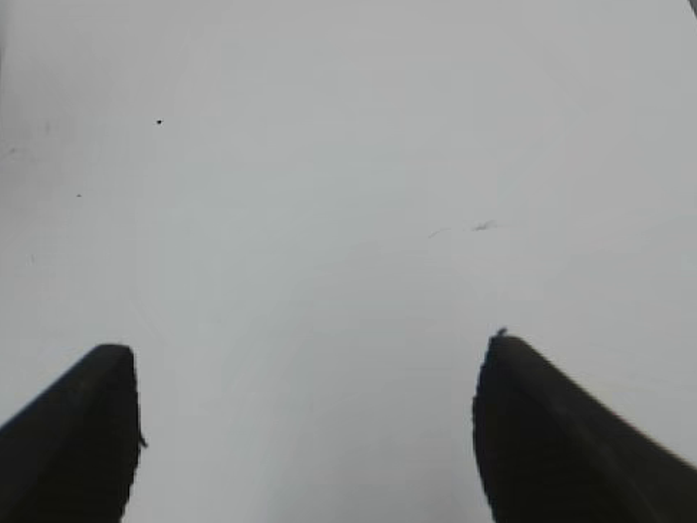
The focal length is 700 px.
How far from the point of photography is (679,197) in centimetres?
42.0

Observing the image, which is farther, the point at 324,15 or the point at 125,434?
the point at 324,15

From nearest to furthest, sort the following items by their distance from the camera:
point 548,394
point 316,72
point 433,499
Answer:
1. point 548,394
2. point 433,499
3. point 316,72

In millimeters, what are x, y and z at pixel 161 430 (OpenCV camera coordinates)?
(-90, 82, 339)

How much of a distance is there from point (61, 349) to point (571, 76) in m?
0.357

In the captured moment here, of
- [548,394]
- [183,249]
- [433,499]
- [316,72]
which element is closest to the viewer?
[548,394]

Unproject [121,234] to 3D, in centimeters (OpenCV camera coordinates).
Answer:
(-13.0, -1.5, 40.0)

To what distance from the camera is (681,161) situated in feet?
1.426

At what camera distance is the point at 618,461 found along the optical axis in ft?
0.274

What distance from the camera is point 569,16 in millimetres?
504

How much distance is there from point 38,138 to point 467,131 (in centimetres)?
27.0

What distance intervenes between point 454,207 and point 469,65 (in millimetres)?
120

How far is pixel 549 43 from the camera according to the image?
489 millimetres

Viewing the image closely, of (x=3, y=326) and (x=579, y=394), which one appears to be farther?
(x=3, y=326)

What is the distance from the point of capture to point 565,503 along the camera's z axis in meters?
0.089

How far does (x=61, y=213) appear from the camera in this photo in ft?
1.335

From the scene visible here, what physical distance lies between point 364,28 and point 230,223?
0.612 feet

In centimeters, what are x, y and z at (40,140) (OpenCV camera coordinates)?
(-19.3, -7.6, 43.6)

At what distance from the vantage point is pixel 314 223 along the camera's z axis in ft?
1.333

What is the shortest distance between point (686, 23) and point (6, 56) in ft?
1.537

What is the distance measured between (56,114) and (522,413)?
16.66 inches

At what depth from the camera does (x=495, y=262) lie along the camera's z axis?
1.293 ft

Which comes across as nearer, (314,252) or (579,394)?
(579,394)
